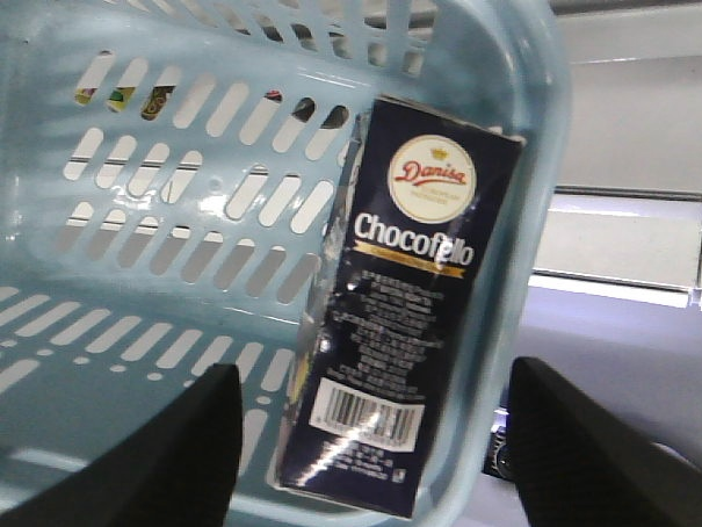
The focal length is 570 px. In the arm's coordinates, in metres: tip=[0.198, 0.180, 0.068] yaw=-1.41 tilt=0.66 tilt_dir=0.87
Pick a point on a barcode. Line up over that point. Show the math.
Barcode: at (364, 416)
Spot straight below the gripper: (428, 390)
Offset right in the image ≈ -0.016 m
Offset up in the image ≈ -0.007 m
Image right, in the arm's axes = (cos(yaw), sin(yaw)) = (cos(-1.41), sin(-1.41)) = (0.160, -0.987)
Image up, in the arm's axes = (-sin(yaw), cos(yaw)) = (0.987, 0.160)
Move = offset right × image right + offset up × image up = -0.016 × (0.160, -0.987) + (-0.007) × (0.987, 0.160) = (-0.009, 0.015) m
New position = tip + move = (0.198, 0.180) + (-0.009, 0.015) = (0.189, 0.195) m
Length of the move = √((-0.009)² + 0.015²) = 0.017 m
Lined up before moving (within 0.02 m)? 0.017 < 0.02, so yes
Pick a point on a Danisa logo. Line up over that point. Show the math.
Danisa logo: at (432, 174)
Spot straight below the gripper: (428, 390)
Offset right in the image ≈ 0.008 m
Offset up in the image ≈ 0.053 m
Image right, in the arm's axes = (cos(yaw), sin(yaw)) = (cos(-1.41), sin(-1.41)) = (0.160, -0.987)
Image up, in the arm's axes = (-sin(yaw), cos(yaw)) = (0.987, 0.160)
Move = offset right × image right + offset up × image up = 0.008 × (0.160, -0.987) + 0.053 × (0.987, 0.160) = (0.054, 0.001) m
New position = tip + move = (0.198, 0.180) + (0.054, 0.001) = (0.252, 0.181) m
Length of the move = √(0.054² + 0.001²) = 0.054 m
Lined up before moving (within 0.02 m)? 0.054 ≥ 0.02, so no
